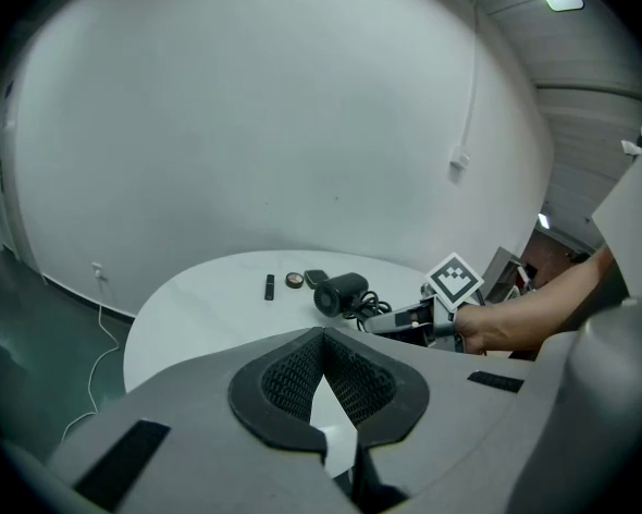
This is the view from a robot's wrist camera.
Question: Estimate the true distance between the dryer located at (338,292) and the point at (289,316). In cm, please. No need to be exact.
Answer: 13 cm

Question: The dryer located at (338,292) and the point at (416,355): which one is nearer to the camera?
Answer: the point at (416,355)

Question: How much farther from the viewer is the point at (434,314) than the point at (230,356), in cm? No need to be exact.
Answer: 13 cm

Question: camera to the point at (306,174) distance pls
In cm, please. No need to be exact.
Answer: 52 cm

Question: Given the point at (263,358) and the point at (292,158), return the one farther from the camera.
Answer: the point at (292,158)

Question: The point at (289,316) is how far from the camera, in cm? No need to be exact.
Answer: 35 cm

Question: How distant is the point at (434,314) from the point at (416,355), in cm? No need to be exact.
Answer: 17 cm

